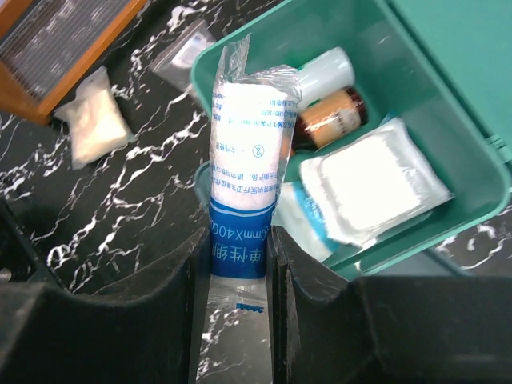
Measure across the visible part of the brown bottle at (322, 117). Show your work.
Actual size ≈ 4.2 cm
Opposite edges: (315, 104), (335, 140)
Size in the image = √((335 - 315)² + (140 - 104)²) = 41 px
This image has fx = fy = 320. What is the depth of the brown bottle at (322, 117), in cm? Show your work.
Depth = focal length × actual size / size in the image = 320 × 4.2 / 41 = 32.8 cm
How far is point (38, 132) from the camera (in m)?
0.444
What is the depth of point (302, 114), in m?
0.318
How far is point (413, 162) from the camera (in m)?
0.278
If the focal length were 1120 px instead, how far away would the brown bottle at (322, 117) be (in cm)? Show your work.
Depth = focal length × actual size / size in the image = 1120 × 4.2 / 41 = 114.7 cm
